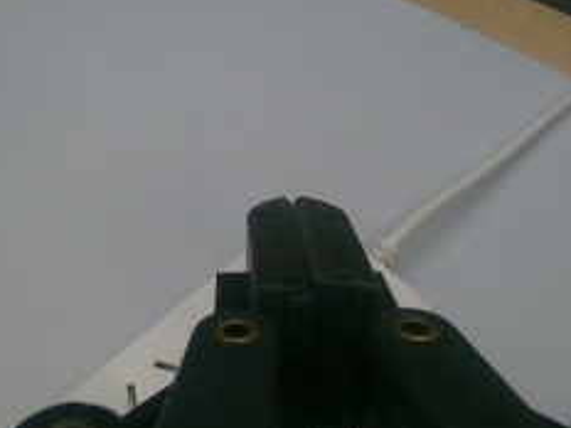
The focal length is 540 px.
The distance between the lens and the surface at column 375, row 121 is 0.292 m.
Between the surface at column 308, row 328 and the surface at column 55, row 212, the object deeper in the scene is the surface at column 55, row 212.
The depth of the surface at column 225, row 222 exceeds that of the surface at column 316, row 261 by 0.162 m.
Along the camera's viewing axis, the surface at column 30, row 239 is 0.231 m out.
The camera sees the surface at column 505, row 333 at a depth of 0.223 m.
